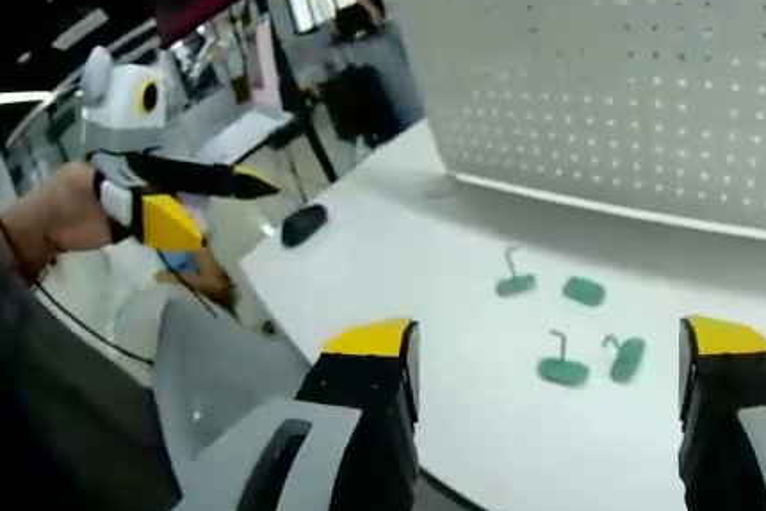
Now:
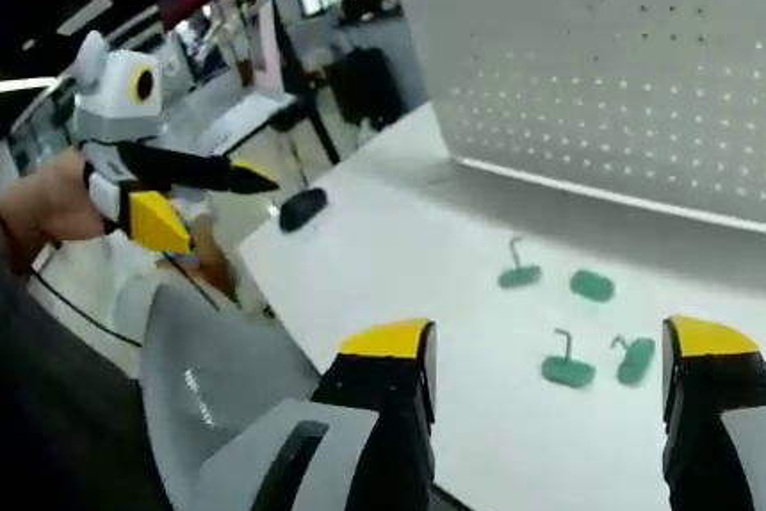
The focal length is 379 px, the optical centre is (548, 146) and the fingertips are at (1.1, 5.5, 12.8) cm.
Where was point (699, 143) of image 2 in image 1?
[683, 154]
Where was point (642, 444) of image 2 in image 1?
[636, 438]
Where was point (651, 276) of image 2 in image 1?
[641, 281]
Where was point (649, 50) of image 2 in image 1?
[634, 68]
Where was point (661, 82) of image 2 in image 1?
[646, 98]
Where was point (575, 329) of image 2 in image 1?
[569, 331]
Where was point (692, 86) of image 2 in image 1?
[674, 100]
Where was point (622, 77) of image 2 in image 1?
[609, 94]
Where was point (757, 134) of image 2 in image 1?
[738, 143]
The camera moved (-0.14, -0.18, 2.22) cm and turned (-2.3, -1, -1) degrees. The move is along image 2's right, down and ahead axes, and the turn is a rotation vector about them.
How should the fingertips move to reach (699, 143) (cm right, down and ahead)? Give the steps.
Match in image 1: (683, 154)
Lens distortion: small
Corrected for the turn = (683, 154) rotated by (2.3, 1, 1) degrees = (690, 141)
Disparity in x = 690 - 699 = -9 px, too small to triangulate
Depth ≈ 35.1 cm
Right of the camera ≈ 14.8 cm
Down from the camera ≈ -0.3 cm
From the fingertips = (right, down, depth) - fingertips = (14.8, -0.3, 35.1) - (1.1, 5.5, 12.8) = (13.7, -5.8, 22.3) cm
Between the fingers? no
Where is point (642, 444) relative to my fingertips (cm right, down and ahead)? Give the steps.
Match in image 1: (636, 438)
Lens distortion: too large to triangulate
Depth ≈ 20.9 cm
Right of the camera ≈ 6.9 cm
Down from the camera ≈ 22.1 cm
From the fingertips = (right, down, depth) - fingertips = (6.9, 22.1, 20.9) - (1.1, 5.5, 12.8) = (5.8, 16.6, 8.1) cm
Between the fingers? no
